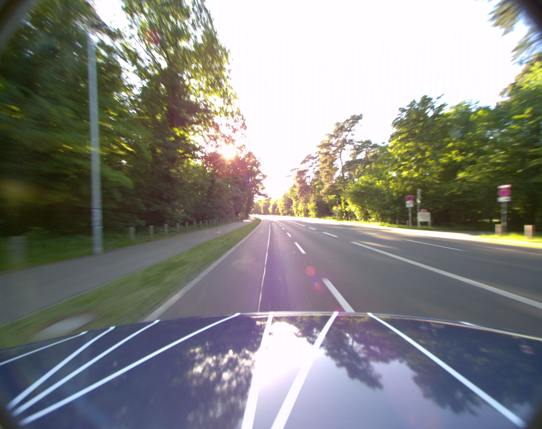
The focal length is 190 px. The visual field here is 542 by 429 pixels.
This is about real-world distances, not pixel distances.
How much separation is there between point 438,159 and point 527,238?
33.0ft

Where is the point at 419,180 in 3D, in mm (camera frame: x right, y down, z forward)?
(15995, -3967, 20689)

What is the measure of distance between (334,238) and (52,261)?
12899 millimetres

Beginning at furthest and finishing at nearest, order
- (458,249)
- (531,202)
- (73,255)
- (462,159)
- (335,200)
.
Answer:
(335,200) > (462,159) > (531,202) > (458,249) > (73,255)

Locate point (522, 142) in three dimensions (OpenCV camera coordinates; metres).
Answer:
(21.97, -6.46, 16.72)

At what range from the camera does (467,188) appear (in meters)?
16.8

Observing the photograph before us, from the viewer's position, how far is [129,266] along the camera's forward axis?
6359 millimetres

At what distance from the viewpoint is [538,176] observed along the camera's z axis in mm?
16139

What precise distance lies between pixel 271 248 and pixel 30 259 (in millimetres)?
8893

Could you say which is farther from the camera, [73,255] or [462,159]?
[462,159]

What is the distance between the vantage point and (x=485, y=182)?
693 inches

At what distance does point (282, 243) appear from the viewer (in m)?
11.0

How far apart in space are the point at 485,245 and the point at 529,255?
2036 mm

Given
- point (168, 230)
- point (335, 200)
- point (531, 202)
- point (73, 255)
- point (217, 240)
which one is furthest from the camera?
point (335, 200)

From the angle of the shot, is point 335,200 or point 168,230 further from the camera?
point 335,200

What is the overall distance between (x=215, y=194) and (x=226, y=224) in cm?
533

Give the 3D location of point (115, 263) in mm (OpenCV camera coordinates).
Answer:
(-5406, 1623, 6562)

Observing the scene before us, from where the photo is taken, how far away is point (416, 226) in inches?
796

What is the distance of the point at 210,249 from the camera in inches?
373

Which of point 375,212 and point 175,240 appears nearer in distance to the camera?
point 175,240

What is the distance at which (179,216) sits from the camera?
18.2 meters

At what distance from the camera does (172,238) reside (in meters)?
13.4

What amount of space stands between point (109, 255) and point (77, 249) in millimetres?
1843
